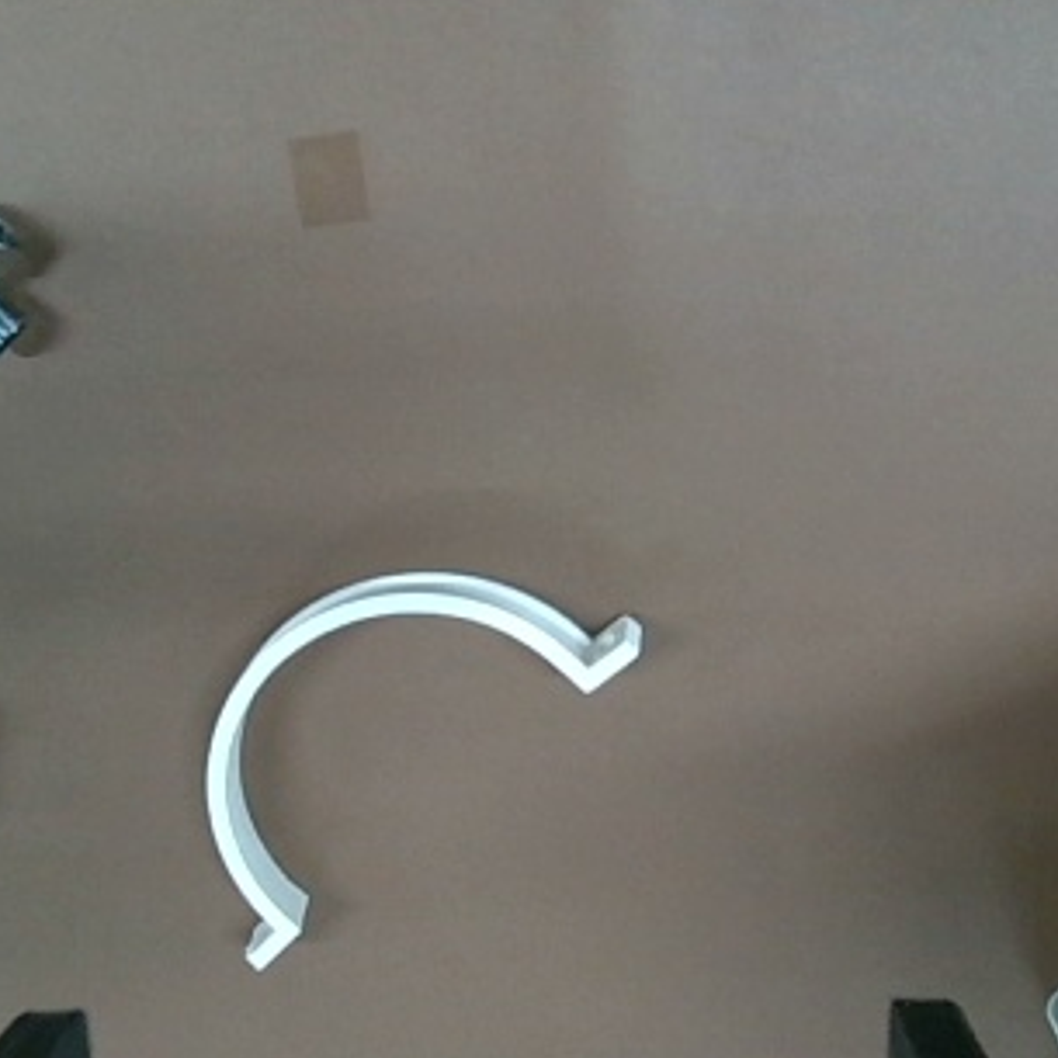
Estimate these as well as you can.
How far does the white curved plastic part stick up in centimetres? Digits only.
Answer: 2.0
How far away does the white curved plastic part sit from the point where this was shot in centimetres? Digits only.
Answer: 48.8
